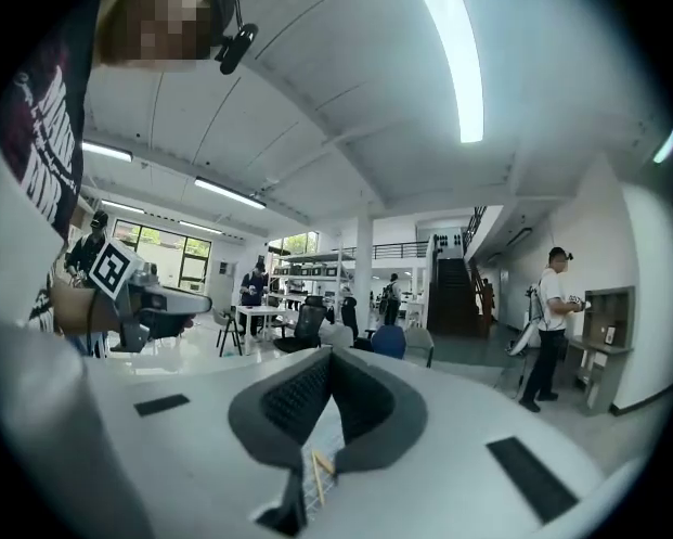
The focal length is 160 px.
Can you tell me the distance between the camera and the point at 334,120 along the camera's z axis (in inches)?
52.08

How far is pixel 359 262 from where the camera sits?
9.483 feet

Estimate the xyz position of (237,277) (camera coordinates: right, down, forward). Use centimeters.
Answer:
(-363.1, 28.1, 548.0)

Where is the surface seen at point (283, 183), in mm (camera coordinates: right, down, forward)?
(-880, -1432, 2476)

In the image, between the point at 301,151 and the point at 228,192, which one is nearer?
the point at 301,151

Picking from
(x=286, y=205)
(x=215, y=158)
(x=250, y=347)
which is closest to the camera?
(x=215, y=158)

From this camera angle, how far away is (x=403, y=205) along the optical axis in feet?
8.53

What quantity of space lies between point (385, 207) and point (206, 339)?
421.4cm

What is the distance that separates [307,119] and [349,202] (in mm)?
1905

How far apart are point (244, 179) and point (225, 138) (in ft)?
2.96

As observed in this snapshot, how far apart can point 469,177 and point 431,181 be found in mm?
559

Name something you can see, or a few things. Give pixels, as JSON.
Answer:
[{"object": "hanger", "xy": [316, 472]}]

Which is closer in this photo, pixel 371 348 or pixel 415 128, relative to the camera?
pixel 415 128

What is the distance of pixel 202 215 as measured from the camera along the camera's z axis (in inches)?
129.96

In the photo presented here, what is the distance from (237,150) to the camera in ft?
5.43

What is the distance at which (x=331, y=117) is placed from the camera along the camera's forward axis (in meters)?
1.28

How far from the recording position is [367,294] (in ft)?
9.27

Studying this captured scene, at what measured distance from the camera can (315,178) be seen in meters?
2.32
